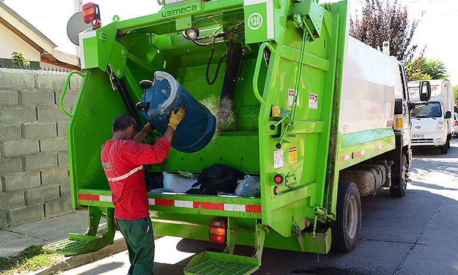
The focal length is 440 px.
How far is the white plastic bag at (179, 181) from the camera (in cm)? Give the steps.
Edges: (163, 173), (196, 181)
True size: about 34.6 cm
Size in the image = sqrt((196 - 163)^2 + (181 - 173)^2) = 34 px
Distance from the camera = focal length * true size / size in the image = 440 * 34.6 / 34 = 447.8 cm
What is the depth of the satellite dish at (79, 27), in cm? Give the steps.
Edges: (82, 13), (67, 36)
True size: about 30.0 cm
Size in the image = sqrt((82 - 67)^2 + (36 - 13)^2) = 27 px
Distance from the camera = focal length * true size / size in the image = 440 * 30.0 / 27 = 488.9 cm
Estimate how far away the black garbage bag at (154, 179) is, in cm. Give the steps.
Edges: (147, 168), (147, 191)
True size: about 23.5 cm
Size in the image = 191 - 168 = 23 px
Distance from the camera = focal length * true size / size in the image = 440 * 23.5 / 23 = 449.6 cm
